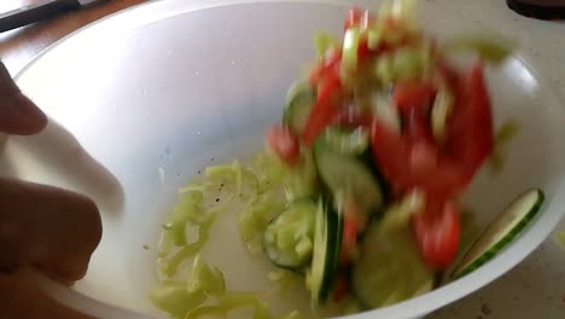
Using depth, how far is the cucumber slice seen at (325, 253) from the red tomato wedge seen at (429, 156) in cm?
Around 6.3 centimetres.
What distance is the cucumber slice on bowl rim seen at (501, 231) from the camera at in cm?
Around 50.5 centimetres.
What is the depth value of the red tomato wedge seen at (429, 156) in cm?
Around 50.0 centimetres.
